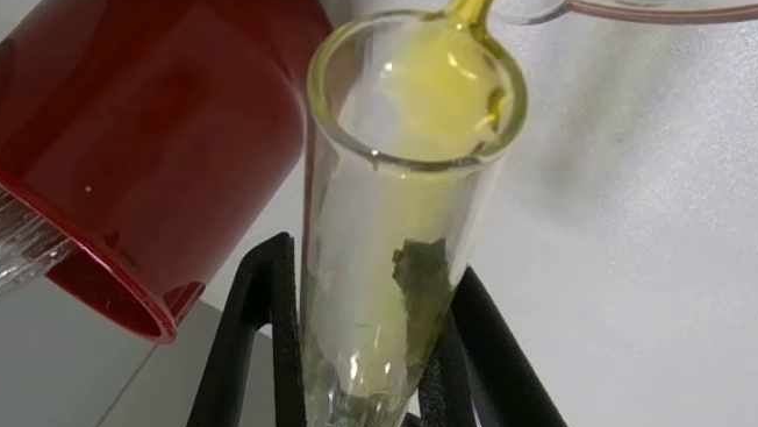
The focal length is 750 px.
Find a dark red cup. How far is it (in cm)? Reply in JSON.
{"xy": [126, 113], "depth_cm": 16.5}
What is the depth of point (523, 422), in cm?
9.2
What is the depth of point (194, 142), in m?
0.17
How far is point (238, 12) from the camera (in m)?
0.18
